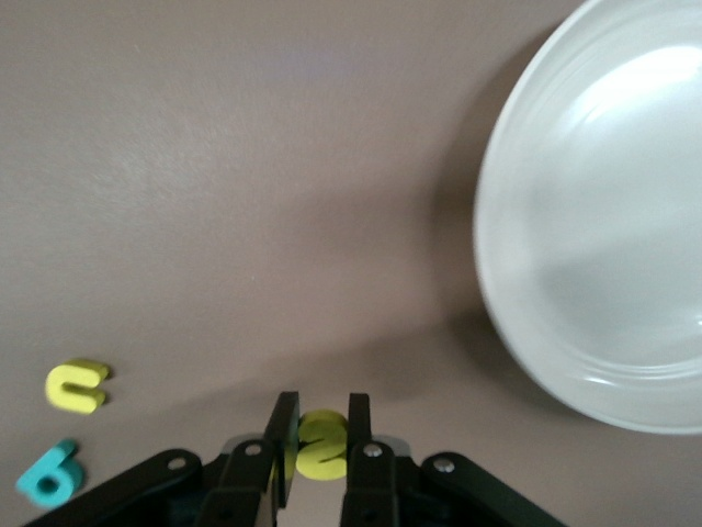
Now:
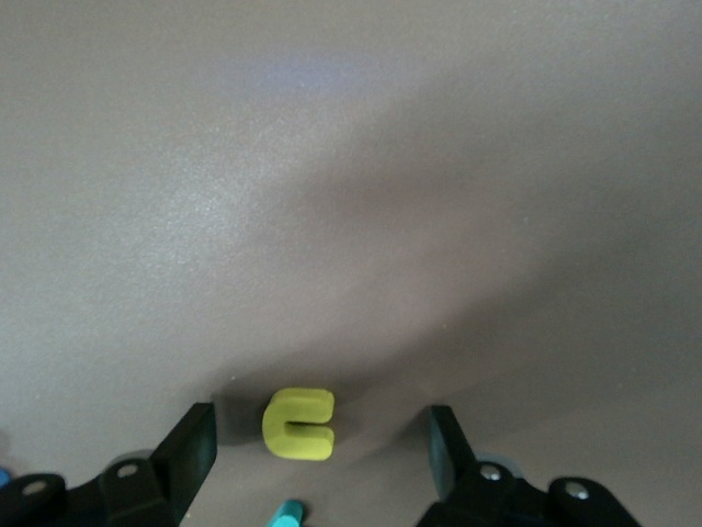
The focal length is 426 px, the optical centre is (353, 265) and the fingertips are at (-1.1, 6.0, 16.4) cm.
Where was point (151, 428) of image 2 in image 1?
out of view
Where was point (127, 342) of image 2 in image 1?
out of view
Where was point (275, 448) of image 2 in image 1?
[53, 400]
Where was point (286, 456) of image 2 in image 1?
[60, 407]
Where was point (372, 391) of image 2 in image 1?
[138, 371]
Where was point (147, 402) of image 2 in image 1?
out of view
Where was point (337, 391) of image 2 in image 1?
[112, 366]
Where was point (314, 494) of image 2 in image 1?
[84, 437]
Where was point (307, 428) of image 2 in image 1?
[80, 389]
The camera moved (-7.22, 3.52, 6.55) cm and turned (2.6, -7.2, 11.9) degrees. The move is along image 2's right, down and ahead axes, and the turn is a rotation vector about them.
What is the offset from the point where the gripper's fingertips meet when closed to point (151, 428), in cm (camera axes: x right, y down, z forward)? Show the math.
Same point in image 1: out of view, so can't triangulate
Depth by eye ≈ 15.7 cm
Right of the camera = (x - centre x) × depth / focal length = (151 - 353) × 15.7 / 426 = -7.4 cm
Down from the camera = (y - centre y) × depth / focal length = (428 - 265) × 15.7 / 426 = 6.0 cm
From the fingertips = (right, down, depth) - fingertips = (-7.4, 6.0, 15.7) - (-1.1, 6.0, 16.4) = (-6.3, 0.0, -0.7) cm
Would closing now pinch that exact spot? no
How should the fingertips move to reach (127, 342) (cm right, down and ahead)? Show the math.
Same point in image 1: out of view, so can't triangulate
Depth by eye ≈ 15.2 cm
Right of the camera = (x - centre x) × depth / focal length = (127 - 353) × 15.2 / 426 = -8.1 cm
Down from the camera = (y - centre y) × depth / focal length = (342 - 265) × 15.2 / 426 = 2.7 cm
From the fingertips = (right, down, depth) - fingertips = (-8.1, 2.7, 15.2) - (-1.1, 6.0, 16.4) = (-7.0, -3.3, -1.2) cm
Would closing now pinch that exact spot? no
